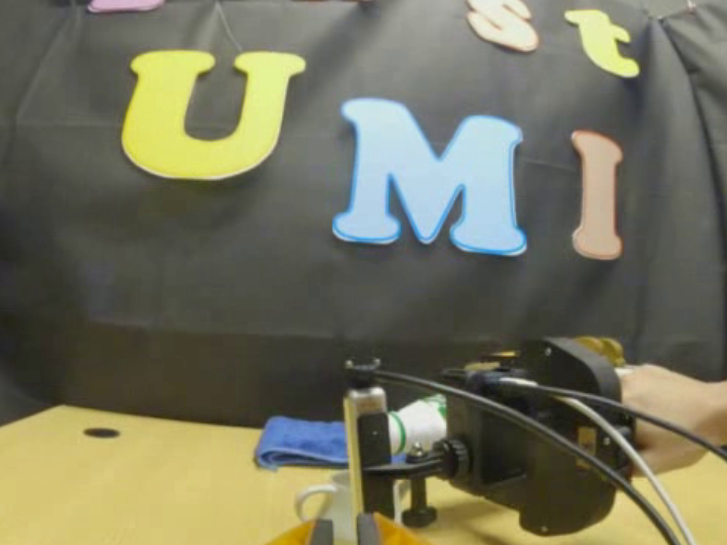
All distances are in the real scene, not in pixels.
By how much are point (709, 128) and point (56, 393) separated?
179.9 cm

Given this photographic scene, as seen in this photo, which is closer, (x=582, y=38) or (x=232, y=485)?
(x=232, y=485)

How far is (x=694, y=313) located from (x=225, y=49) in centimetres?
130.7

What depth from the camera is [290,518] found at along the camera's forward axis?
44.4 centimetres

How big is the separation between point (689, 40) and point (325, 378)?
5.574 feet

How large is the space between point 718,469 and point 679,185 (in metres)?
0.838

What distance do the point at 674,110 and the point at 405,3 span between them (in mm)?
831

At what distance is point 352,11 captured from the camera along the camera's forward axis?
1053 mm

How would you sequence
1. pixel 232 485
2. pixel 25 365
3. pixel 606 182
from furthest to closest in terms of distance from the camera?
pixel 606 182, pixel 25 365, pixel 232 485

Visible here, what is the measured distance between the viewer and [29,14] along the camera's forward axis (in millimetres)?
829

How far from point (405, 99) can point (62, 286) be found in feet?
2.696

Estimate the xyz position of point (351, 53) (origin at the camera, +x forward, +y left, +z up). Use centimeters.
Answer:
(101.1, 2.1, 57.2)

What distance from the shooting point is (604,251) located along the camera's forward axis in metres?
1.003

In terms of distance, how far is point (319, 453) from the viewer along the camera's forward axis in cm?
64.8

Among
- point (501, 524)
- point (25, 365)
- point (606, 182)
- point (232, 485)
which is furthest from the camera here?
point (606, 182)

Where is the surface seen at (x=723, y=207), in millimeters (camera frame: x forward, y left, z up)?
(1009, -947, 218)

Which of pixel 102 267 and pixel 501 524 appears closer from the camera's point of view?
pixel 501 524

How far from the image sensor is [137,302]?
80.7 centimetres

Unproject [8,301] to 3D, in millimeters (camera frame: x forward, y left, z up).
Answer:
(739, 671, -47)

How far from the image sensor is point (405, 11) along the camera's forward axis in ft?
3.547

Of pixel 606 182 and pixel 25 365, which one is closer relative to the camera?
pixel 25 365

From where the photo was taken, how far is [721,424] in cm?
26.3

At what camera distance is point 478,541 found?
0.405 m
